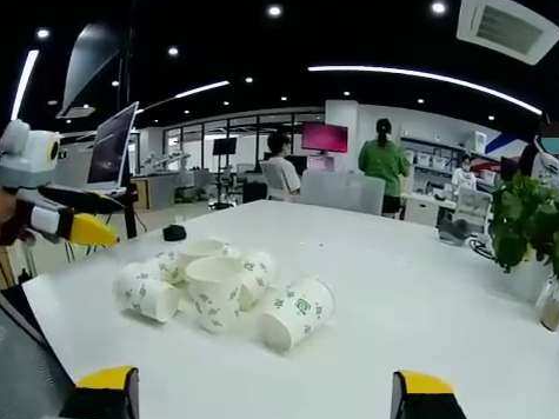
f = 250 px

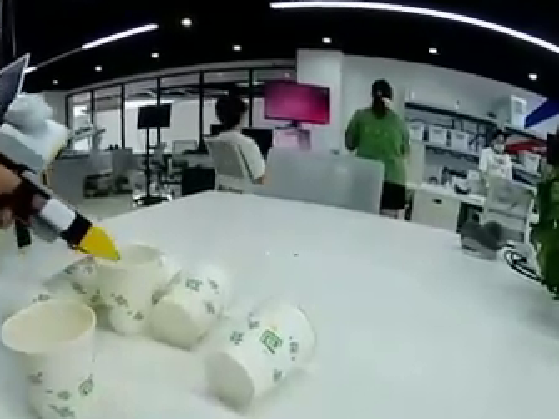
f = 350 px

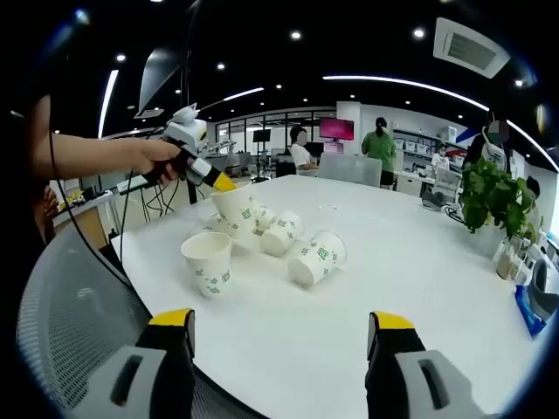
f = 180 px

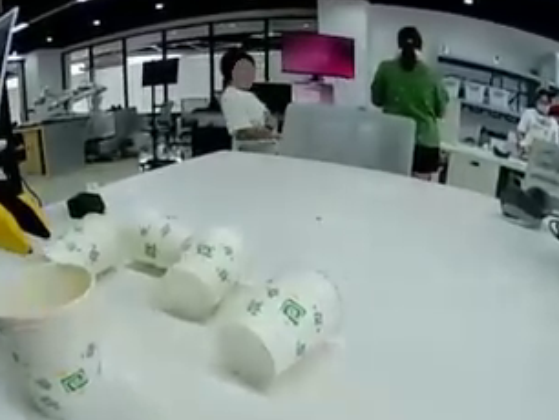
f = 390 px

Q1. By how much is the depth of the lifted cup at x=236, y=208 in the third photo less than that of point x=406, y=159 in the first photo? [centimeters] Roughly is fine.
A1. 196 cm

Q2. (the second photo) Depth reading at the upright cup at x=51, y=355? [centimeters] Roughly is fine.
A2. 17 cm

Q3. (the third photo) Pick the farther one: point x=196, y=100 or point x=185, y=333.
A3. point x=196, y=100

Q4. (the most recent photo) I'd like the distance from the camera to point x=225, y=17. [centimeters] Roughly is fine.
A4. 531 cm

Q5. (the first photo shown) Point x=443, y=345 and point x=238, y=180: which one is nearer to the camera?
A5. point x=443, y=345

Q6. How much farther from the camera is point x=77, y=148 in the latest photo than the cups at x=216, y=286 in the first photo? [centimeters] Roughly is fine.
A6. 430 cm

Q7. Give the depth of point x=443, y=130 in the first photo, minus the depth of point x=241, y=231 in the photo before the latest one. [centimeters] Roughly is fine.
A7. 388 cm

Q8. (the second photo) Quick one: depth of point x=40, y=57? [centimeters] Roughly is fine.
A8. 426 cm

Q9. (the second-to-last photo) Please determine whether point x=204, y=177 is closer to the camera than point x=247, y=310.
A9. no

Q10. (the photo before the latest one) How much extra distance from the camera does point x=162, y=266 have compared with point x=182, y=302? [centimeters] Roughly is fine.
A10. 8 cm

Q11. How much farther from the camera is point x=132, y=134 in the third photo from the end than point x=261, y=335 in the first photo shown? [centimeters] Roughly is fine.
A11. 494 cm

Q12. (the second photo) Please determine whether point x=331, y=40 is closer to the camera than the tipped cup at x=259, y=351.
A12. no

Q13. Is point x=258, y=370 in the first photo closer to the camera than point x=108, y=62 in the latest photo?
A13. yes

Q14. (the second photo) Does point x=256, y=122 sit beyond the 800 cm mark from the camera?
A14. no

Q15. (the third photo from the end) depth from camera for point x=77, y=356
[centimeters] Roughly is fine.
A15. 18 cm

